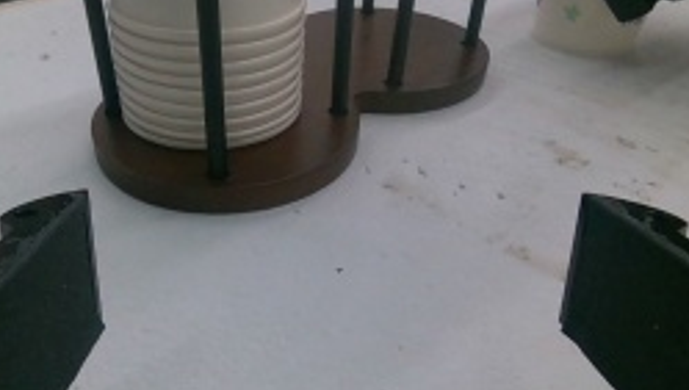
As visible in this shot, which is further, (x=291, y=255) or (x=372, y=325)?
(x=291, y=255)

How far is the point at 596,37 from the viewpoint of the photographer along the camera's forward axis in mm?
337

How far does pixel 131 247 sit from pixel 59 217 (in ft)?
0.34

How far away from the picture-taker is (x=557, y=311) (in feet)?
0.59

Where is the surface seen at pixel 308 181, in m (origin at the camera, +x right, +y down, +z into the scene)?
(-0.013, -0.005, 0.215)

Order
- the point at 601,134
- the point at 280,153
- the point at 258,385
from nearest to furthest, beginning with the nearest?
the point at 258,385, the point at 280,153, the point at 601,134

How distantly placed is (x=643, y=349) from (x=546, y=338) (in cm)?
8.4

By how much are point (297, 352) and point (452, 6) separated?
1.000 ft

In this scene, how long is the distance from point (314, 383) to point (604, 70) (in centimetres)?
25.1

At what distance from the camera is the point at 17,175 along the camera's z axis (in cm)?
21.6

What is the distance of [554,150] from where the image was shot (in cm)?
25.6

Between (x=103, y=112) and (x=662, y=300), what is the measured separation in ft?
0.69

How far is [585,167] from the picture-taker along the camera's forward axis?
247 mm

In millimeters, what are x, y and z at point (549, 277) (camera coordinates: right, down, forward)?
(62, 26, 191)

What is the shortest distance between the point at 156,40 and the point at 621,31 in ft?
0.83

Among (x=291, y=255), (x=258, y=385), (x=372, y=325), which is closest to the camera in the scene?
(x=258, y=385)

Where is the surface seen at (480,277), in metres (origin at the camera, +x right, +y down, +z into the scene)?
(0.041, 0.026, 0.188)

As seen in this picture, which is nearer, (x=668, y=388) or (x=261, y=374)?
(x=668, y=388)

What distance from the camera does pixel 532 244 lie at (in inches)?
8.03

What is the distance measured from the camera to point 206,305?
6.66 inches

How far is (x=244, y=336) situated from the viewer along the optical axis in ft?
0.53

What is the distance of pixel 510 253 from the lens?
0.654 feet
